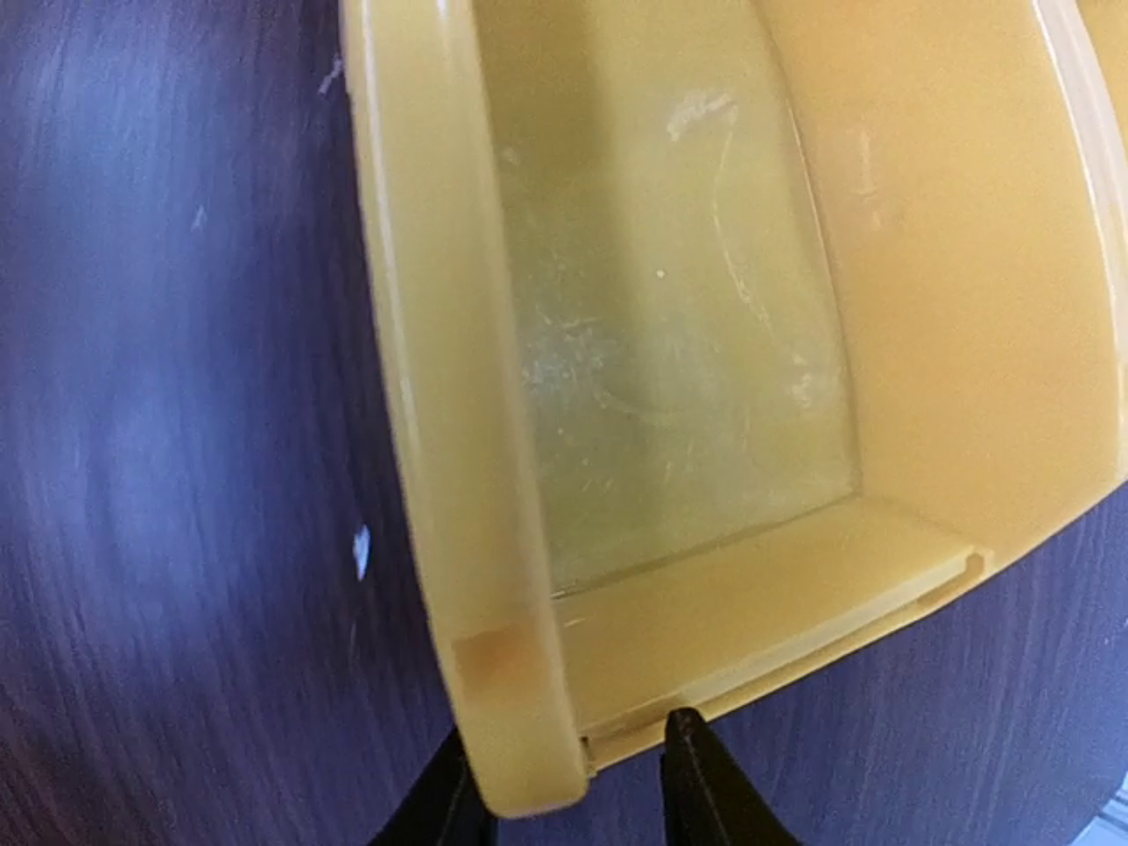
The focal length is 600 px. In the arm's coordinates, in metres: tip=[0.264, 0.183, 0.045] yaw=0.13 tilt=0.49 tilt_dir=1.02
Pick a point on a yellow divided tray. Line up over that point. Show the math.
Yellow divided tray: pixel (749, 295)
Where the gripper would land: (582, 739)
Offset right in the picture: about 0.051 m
Offset up in the picture: about 0.081 m
Picture right, in the arm's axes = (cos(yaw), sin(yaw)) = (cos(0.13), sin(0.13)) = (0.992, 0.130)
Picture up, in the arm's axes = (-sin(yaw), cos(yaw)) = (-0.130, 0.992)
Move = offset right * picture right + offset up * picture up = 0.051 * (0.992, 0.130) + 0.081 * (-0.130, 0.992) = (0.040, 0.087) m
Target = tip + move = (0.264, 0.183) + (0.040, 0.087) = (0.304, 0.270) m
Length of the move = sqrt(0.040^2 + 0.087^2) = 0.096 m
Lined up before the move (within 0.02 m)? 0.096 >= 0.02, so no
